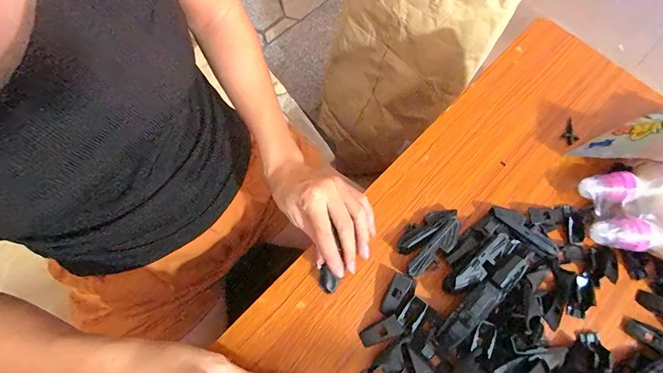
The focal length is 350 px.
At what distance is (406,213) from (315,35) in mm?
1071

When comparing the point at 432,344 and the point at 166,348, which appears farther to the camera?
the point at 432,344

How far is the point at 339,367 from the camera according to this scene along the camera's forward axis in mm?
323

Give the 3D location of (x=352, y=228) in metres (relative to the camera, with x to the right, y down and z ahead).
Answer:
(0.021, 0.041, 0.339)

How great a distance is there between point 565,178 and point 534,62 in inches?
6.31

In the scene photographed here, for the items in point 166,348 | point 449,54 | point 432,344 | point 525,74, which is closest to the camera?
point 166,348

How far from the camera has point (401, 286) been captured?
1.074ft

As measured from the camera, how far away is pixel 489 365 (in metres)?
0.30

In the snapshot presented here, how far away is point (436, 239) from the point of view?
0.34m

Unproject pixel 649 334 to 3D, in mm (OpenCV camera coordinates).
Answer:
(312, 144, 327)

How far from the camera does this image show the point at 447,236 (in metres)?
0.34

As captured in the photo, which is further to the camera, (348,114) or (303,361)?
(348,114)

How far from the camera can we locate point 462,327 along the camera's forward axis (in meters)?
0.30

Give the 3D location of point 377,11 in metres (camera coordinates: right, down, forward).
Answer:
(0.094, -0.355, 0.692)

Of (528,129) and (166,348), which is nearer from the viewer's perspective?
(166,348)

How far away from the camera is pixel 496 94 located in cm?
41.4

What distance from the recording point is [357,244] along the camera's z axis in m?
0.34

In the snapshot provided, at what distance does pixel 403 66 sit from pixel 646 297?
55.3cm

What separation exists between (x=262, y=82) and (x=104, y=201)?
0.647ft

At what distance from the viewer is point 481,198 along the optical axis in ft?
1.23

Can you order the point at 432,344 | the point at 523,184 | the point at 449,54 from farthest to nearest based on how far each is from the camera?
the point at 449,54 → the point at 523,184 → the point at 432,344

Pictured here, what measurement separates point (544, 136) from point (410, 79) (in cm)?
37.4

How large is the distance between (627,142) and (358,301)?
1.029 feet
